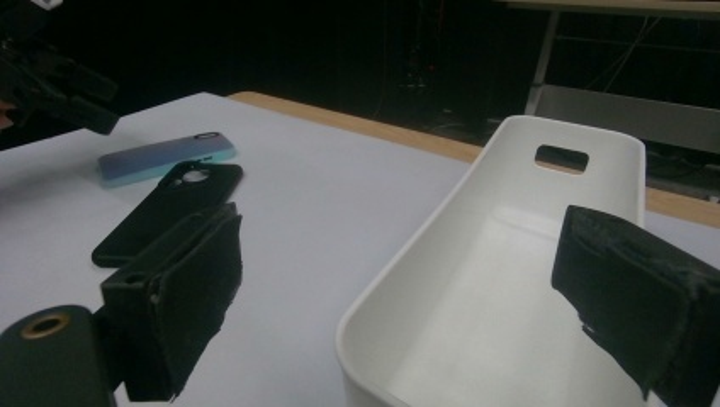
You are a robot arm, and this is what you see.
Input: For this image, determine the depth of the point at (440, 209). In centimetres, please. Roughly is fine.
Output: 20 centimetres
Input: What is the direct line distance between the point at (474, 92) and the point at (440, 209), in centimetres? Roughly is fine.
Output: 177 centimetres
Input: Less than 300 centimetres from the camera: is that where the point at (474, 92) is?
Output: Yes
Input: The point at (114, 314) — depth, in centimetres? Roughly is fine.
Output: 6 centimetres
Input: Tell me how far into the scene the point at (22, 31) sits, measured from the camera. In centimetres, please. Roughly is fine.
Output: 32 centimetres
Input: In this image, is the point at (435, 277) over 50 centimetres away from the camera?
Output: No
